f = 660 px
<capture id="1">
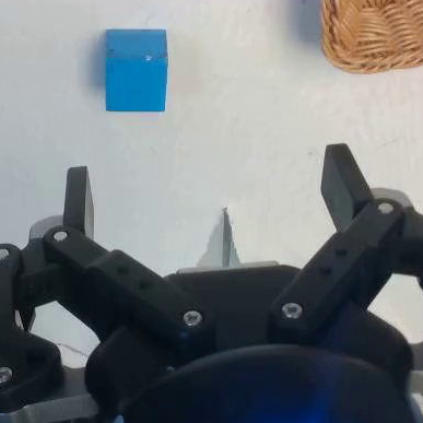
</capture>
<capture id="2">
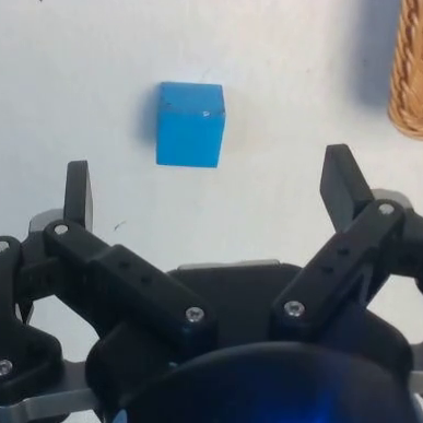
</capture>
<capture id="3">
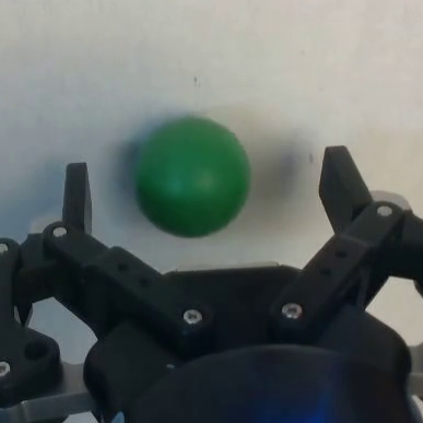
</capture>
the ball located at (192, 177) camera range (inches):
9
